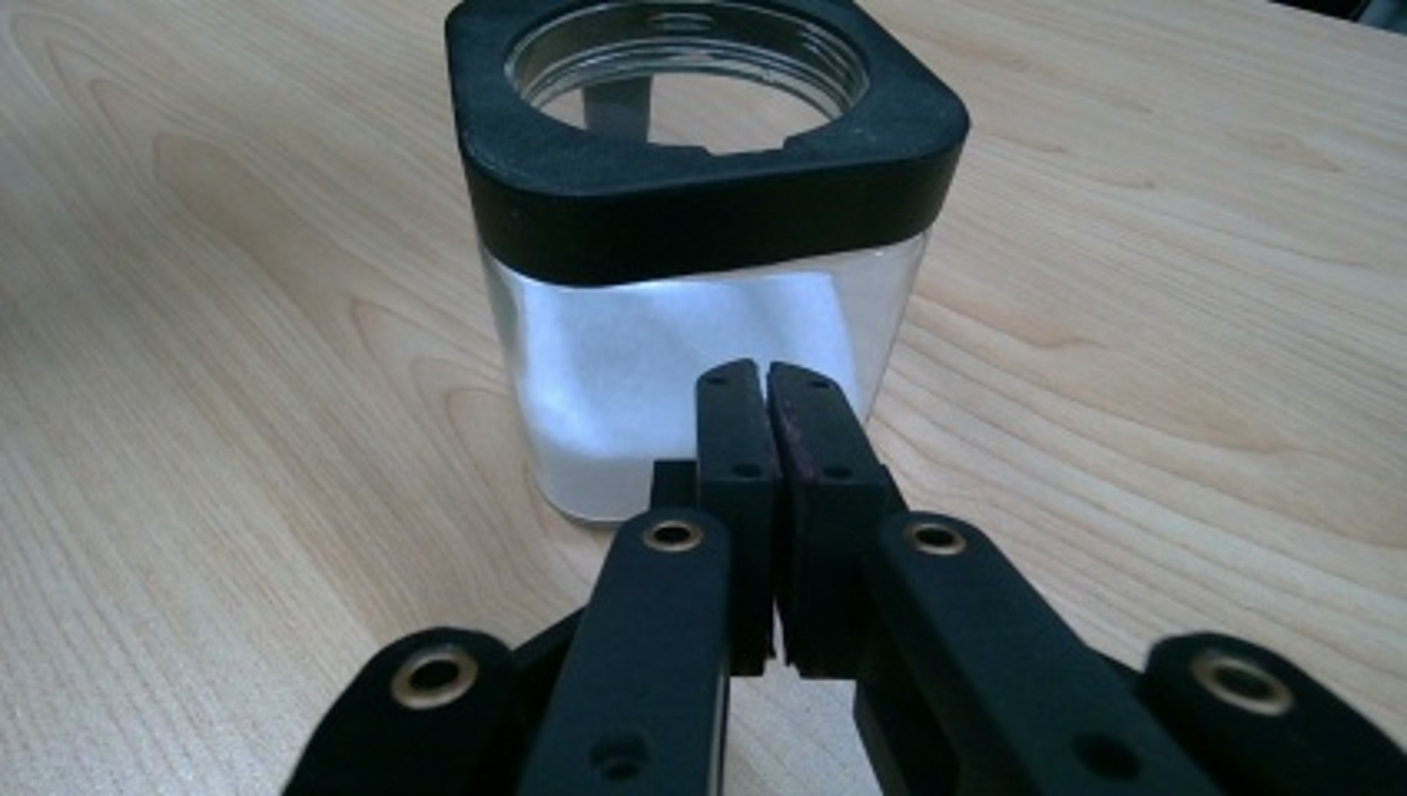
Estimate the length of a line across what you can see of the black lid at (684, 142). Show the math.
Physical span ~ 6.7 cm
Edges: (459, 142), (960, 142)
Span in pixels = 960 - 459 = 501 px
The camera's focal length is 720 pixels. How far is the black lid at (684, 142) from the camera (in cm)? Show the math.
Depth = focal length * physical span / span in pixels = 720 * 6.7 / 501 = 9.6 cm
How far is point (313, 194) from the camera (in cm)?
22.8
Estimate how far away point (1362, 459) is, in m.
0.168
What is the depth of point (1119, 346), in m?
0.192
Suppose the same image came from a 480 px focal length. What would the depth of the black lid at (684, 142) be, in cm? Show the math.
Depth = focal length * physical span / span in pixels = 480 * 6.7 / 501 = 6.4 cm
